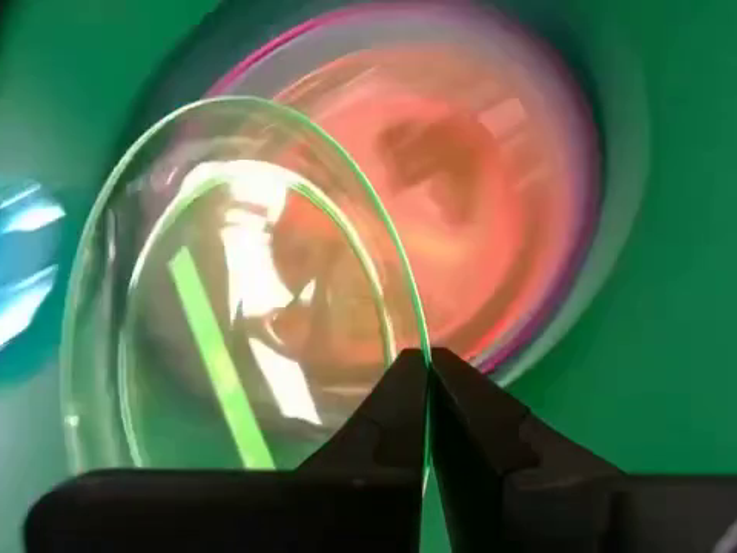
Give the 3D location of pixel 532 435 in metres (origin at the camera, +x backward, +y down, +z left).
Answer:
(-0.067, 0.022, -0.022)

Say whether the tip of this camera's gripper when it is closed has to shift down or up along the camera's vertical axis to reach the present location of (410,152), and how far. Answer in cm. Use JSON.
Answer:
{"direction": "up", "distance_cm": 7.6}

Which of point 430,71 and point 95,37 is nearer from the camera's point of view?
point 430,71

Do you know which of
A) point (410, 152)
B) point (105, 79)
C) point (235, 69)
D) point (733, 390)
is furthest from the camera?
point (105, 79)

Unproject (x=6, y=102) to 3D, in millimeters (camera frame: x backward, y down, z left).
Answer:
(-416, -145, 301)

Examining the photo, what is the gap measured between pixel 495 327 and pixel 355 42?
152mm

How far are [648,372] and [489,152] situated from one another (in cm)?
10.8

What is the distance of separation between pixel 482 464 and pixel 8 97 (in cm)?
50.5

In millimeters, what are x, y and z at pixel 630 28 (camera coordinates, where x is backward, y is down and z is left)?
(-235, -119, -125)

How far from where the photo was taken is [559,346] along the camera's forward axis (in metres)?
0.202

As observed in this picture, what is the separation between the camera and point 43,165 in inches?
14.56

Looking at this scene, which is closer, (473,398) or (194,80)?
(473,398)

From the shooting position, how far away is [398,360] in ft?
0.321

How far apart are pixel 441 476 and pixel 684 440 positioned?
0.449 feet

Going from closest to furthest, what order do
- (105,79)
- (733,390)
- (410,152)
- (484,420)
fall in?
(484,420) → (733,390) → (410,152) → (105,79)

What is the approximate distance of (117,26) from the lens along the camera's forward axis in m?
0.392

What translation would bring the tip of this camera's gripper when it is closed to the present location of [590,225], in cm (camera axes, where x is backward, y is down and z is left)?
(-8.3, -4.0, -7.5)

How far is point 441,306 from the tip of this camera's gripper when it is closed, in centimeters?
9.3

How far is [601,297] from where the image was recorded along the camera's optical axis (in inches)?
7.98

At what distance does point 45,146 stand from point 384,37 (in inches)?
11.37

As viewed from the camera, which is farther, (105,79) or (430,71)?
(105,79)

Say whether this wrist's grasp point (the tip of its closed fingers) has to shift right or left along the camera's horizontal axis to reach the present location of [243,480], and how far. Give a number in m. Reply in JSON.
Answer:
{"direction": "left", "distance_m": 0.021}

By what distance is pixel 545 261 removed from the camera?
0.188 metres

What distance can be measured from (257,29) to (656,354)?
23.9cm

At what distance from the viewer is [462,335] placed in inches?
7.53

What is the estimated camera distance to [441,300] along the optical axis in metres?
0.201

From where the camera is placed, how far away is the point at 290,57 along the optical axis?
0.813ft
